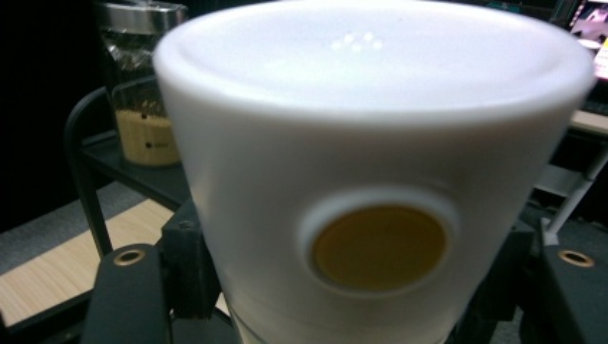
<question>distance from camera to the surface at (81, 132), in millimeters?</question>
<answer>251</answer>
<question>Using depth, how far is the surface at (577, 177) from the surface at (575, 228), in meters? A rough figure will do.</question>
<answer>0.35</answer>
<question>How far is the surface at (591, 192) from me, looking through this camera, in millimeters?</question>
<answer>1757</answer>
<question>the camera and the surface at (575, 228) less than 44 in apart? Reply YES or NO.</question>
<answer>NO</answer>
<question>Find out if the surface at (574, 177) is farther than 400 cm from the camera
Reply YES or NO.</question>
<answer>NO</answer>
